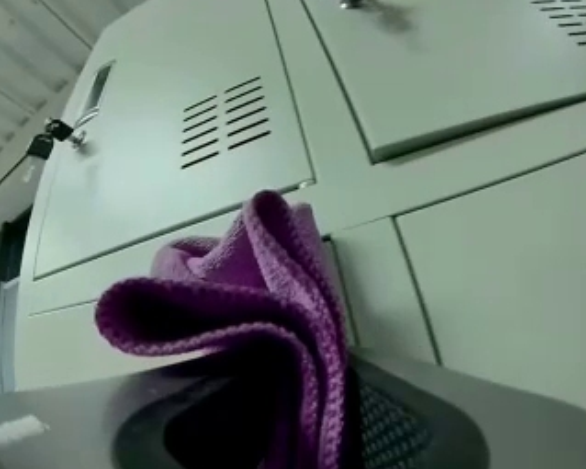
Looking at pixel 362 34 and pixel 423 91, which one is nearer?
pixel 423 91

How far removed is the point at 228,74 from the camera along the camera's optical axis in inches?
7.92

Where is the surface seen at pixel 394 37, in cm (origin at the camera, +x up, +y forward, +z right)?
(13.8, 16.0, 7.0)

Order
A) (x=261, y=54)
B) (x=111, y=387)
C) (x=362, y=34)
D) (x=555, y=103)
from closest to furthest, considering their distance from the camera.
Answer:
(x=111, y=387)
(x=555, y=103)
(x=362, y=34)
(x=261, y=54)

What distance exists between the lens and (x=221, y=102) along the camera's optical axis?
19.2cm

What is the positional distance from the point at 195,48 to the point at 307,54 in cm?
13.0

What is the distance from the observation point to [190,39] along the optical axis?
0.24m

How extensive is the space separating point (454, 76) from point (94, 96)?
0.38m

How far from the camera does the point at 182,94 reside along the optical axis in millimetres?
212

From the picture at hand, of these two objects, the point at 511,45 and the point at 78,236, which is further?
the point at 78,236

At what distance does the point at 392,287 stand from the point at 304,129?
0.10m

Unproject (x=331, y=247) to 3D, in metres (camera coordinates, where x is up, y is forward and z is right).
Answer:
(-0.006, 0.133, 0.019)

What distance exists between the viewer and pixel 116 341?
7.7cm

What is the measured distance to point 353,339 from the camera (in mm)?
118

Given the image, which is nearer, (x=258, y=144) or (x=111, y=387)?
(x=111, y=387)

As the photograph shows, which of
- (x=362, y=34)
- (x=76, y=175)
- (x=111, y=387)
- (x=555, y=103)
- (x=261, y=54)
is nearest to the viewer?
(x=111, y=387)

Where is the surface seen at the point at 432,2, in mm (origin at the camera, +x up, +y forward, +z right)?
(182, 161, 109)

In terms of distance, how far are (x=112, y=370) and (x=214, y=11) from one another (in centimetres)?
34.9

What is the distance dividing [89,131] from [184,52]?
0.13 m

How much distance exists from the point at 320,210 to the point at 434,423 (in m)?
0.11

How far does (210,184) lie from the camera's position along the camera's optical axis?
17.0 centimetres

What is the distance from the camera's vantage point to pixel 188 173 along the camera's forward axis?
0.589 ft

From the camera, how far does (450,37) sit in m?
0.15
